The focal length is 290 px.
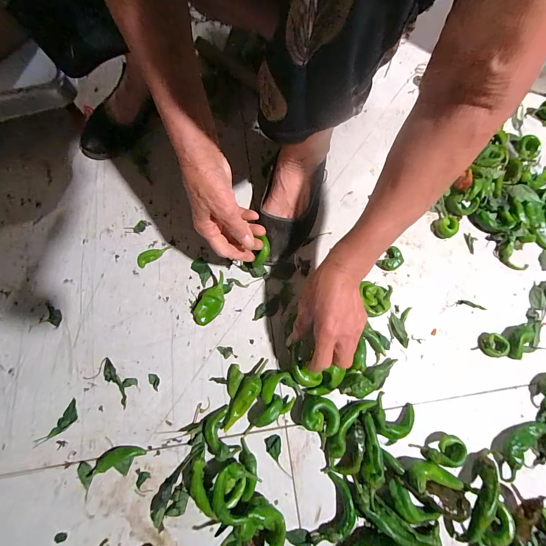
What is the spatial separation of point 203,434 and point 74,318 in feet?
0.843

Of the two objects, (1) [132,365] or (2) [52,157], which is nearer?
(1) [132,365]

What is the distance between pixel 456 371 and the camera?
434 mm

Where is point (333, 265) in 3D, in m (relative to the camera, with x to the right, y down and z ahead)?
(0.071, -0.009, 0.342)

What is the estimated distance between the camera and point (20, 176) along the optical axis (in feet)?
1.617

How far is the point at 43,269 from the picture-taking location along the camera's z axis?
45.4 cm

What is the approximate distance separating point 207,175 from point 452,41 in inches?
9.77

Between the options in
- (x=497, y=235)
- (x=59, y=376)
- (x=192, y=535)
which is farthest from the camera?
(x=497, y=235)

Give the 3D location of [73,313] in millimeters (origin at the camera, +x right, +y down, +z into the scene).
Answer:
(-300, 62, 438)

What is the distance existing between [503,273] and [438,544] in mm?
399

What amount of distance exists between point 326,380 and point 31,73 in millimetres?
616

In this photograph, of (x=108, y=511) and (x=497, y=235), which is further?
(x=497, y=235)

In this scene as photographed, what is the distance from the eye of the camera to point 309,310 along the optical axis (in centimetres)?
35.9

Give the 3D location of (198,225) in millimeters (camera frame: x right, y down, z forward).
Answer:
(-90, -57, 350)

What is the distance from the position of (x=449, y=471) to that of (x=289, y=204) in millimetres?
438

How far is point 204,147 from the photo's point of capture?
1.020ft

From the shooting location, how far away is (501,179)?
1.670 ft

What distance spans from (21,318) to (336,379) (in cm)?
47.4

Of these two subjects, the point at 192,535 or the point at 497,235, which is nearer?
the point at 192,535

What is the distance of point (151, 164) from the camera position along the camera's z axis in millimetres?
488

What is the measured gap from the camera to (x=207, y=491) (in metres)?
0.367

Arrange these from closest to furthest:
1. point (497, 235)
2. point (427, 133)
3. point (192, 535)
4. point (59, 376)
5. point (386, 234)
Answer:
point (427, 133)
point (386, 234)
point (192, 535)
point (59, 376)
point (497, 235)

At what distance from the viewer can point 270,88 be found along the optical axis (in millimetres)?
238
